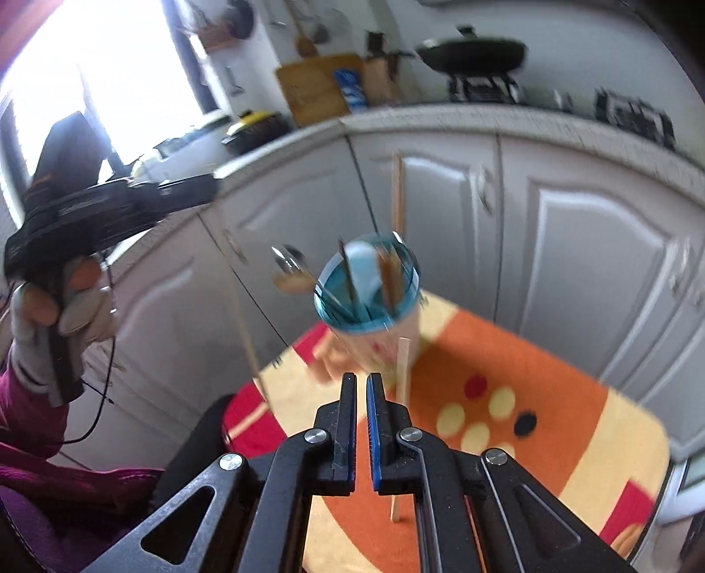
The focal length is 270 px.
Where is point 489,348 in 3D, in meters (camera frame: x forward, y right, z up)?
(0.335, 0.183, -0.048)

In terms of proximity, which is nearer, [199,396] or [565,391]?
[565,391]

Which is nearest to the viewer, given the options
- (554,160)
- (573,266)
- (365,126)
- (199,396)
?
(554,160)

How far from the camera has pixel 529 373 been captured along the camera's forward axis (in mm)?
289

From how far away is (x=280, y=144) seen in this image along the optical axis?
59.3cm

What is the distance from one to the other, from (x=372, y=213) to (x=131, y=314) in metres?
0.78

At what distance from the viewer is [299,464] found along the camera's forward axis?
0.07 m

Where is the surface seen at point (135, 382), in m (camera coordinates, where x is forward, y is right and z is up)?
(0.557, -0.611, -0.195)

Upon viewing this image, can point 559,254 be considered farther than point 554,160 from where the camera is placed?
Yes

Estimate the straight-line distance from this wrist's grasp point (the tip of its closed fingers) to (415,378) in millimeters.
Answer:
231

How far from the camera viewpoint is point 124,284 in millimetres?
462

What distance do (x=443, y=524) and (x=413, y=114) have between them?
632 mm

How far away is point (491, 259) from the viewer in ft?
1.99

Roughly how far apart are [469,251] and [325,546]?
685mm

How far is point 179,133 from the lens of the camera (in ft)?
2.69

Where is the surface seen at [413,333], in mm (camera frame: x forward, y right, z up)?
(314, 70, -24)

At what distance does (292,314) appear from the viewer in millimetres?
843

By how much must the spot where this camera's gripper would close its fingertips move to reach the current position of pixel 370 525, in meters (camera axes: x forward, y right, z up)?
(0.096, 0.016, -0.192)

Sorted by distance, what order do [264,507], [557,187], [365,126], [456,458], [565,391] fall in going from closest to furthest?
[264,507] < [456,458] < [565,391] < [557,187] < [365,126]

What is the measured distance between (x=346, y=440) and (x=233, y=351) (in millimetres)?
764

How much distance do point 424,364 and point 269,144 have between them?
0.84m

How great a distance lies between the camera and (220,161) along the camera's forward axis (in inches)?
36.15

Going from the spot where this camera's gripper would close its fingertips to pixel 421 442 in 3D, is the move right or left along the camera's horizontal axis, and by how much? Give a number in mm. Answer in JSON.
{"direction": "right", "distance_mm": 19}

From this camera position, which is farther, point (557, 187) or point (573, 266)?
point (573, 266)

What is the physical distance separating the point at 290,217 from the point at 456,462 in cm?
72.4

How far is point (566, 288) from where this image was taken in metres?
0.46

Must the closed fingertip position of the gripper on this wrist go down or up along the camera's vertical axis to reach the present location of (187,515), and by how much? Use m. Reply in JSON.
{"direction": "down", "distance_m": 0.016}
